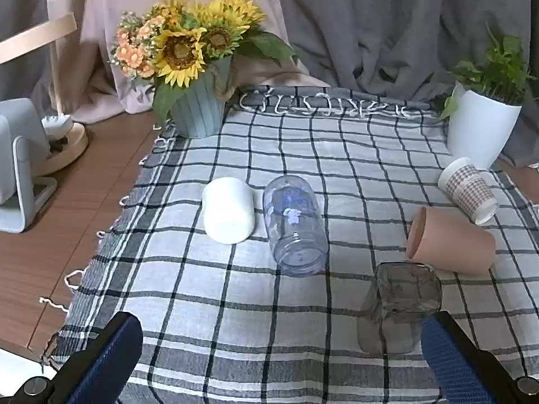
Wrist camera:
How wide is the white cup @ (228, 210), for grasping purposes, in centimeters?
About 6.5 centimeters
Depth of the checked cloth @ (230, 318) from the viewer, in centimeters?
About 35.5 centimeters
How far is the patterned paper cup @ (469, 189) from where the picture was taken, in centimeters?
About 46.0 centimeters
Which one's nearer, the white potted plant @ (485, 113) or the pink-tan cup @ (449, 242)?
The pink-tan cup
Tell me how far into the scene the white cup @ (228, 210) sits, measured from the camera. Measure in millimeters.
About 403 millimeters
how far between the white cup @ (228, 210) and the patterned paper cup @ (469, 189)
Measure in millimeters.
About 353 millimeters
